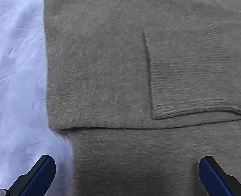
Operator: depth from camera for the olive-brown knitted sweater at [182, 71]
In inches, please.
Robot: About 5 inches
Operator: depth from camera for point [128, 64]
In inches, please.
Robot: About 5 inches
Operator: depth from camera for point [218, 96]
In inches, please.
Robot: About 5 inches
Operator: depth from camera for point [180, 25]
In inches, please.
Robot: About 6 inches
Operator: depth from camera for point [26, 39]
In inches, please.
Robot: About 6 inches
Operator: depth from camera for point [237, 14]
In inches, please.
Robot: About 6 inches
